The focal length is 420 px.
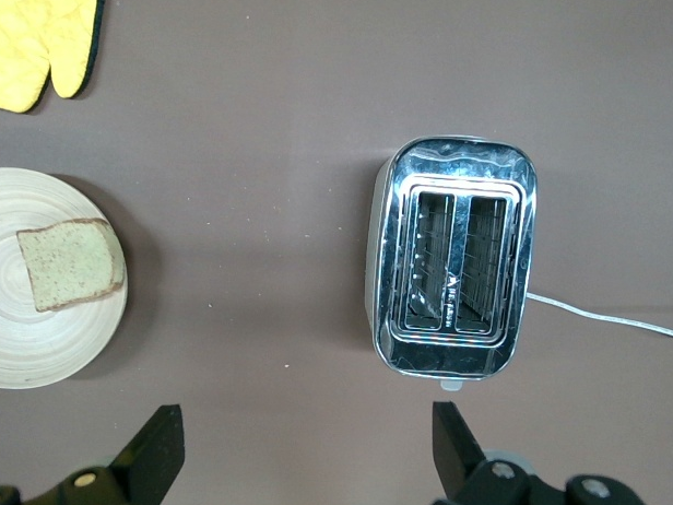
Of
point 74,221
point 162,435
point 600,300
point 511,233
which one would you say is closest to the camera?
point 162,435

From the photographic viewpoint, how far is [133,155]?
23.32 inches

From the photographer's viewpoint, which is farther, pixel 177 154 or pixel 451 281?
pixel 177 154

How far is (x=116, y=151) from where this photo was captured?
23.31 inches

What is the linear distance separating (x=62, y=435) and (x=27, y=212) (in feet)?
1.13

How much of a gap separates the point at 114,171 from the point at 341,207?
326 mm

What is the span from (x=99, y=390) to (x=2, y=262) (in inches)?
9.19

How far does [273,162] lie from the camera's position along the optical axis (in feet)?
1.94

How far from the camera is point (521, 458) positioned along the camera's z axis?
638 mm

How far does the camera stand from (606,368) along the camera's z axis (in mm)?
620

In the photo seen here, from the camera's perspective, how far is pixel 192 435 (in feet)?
2.10

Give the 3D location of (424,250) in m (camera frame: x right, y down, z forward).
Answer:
(0.107, -0.002, 0.518)

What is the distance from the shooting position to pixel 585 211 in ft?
1.95

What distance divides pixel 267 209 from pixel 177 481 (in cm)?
44.7

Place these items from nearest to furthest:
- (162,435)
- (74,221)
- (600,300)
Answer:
(162,435) < (74,221) < (600,300)

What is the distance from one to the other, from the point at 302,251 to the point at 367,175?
14.2cm

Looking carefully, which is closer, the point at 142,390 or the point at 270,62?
the point at 270,62

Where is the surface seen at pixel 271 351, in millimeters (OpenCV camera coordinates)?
(-96, 146, 623)

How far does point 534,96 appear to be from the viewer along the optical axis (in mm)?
576

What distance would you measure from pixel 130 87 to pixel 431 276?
47.7 cm

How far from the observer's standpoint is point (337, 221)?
0.60m

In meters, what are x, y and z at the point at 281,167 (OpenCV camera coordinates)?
(-0.077, -0.118, 0.591)

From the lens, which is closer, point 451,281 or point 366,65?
point 451,281
